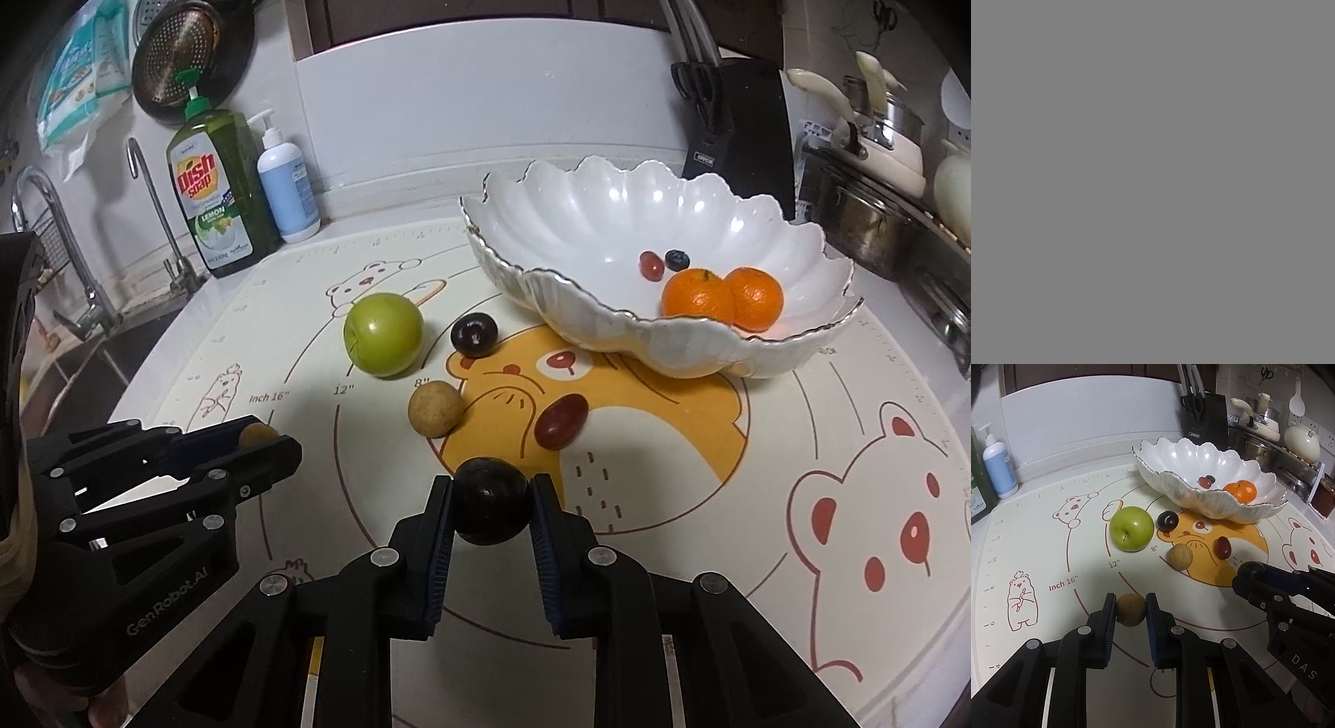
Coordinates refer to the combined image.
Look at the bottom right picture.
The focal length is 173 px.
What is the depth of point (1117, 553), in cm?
19.7
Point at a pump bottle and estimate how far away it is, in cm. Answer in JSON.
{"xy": [999, 470], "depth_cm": 25.6}
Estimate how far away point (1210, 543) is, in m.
0.205
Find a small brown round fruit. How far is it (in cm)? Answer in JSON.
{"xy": [1131, 610], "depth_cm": 10.5}
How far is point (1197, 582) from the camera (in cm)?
17.0
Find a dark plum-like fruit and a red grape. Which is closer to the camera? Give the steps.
Dark plum-like fruit: pixel (1168, 521), depth ≈ 20.3 cm
Red grape: pixel (1222, 547), depth ≈ 18.1 cm
Compare the depths: 18.1 < 20.3
Closer to the camera: red grape
